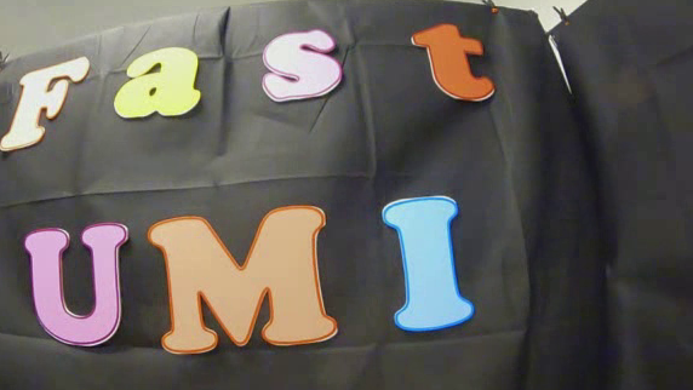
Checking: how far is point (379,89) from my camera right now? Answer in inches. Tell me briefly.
Looking through the camera, point (379,89) is about 37.4 in away.
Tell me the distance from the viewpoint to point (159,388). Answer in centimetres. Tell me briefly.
From the lens, point (159,388) is about 64.7 cm away.
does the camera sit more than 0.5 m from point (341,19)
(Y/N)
Y
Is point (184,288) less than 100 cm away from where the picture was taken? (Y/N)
Y
